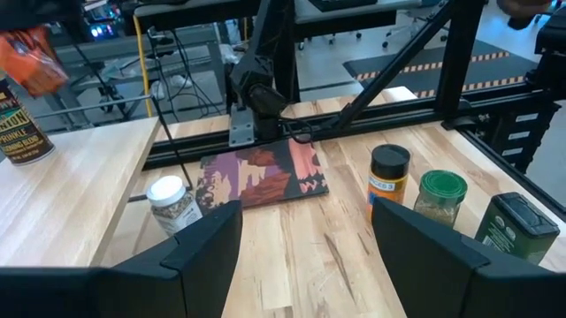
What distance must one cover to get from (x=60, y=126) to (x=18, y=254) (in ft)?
9.20

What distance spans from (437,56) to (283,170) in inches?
115.63

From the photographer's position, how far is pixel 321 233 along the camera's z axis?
1.304 ft

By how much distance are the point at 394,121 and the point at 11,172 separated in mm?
609

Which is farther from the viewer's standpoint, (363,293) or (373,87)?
(373,87)

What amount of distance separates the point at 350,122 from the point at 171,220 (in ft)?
1.23

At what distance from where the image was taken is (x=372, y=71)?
8.970 ft

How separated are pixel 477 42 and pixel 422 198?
346.6 centimetres

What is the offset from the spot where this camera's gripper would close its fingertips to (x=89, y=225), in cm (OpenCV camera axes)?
(-18.6, 3.8, 14.6)

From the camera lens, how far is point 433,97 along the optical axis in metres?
0.62

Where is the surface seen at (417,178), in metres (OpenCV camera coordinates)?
(0.213, 0.027, 0.460)

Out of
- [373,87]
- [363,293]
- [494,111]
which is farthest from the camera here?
[494,111]

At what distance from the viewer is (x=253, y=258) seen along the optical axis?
14.92 inches

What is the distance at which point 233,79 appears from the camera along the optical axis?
520mm

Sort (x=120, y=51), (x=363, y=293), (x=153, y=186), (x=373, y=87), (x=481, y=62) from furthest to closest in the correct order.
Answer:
(x=481, y=62), (x=120, y=51), (x=373, y=87), (x=153, y=186), (x=363, y=293)

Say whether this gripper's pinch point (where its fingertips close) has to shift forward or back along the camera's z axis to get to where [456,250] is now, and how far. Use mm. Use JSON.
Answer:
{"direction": "back", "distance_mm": 44}

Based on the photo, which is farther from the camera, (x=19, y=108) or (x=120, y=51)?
(x=120, y=51)

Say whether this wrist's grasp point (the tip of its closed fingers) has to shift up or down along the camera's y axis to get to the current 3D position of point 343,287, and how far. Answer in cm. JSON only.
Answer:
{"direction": "down", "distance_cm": 12.7}

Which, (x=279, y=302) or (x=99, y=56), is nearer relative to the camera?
(x=279, y=302)

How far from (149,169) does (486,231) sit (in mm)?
565

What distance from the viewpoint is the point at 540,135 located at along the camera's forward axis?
24.19 inches

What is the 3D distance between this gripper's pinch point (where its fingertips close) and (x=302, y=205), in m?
0.34

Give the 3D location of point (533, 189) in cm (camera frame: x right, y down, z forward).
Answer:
(36.3, 4.0, 41.4)

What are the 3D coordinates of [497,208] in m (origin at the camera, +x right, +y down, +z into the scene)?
(0.228, 0.049, 0.305)

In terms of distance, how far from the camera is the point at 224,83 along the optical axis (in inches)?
85.50

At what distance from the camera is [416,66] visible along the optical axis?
8.728ft

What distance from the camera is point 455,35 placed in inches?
19.27
